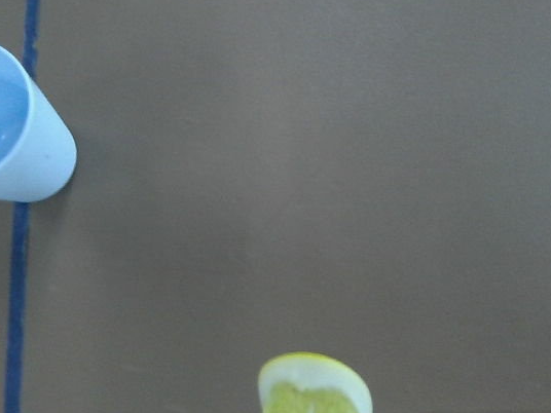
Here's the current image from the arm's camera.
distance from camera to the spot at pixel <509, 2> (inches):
13
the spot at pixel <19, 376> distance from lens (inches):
11
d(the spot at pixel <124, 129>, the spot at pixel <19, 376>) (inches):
6
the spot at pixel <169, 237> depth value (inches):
12
